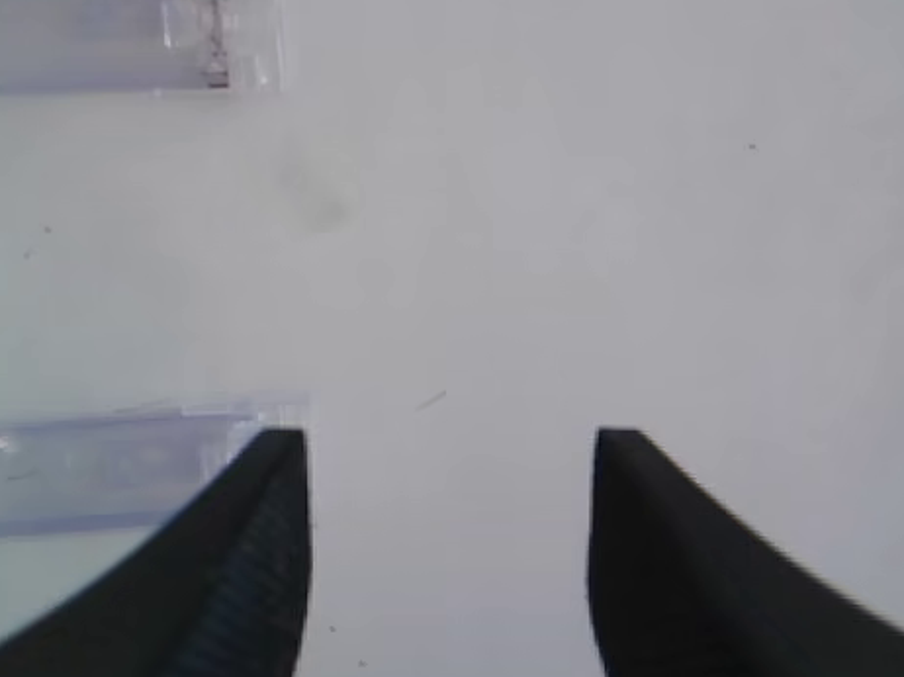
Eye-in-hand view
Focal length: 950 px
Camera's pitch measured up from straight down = 16°
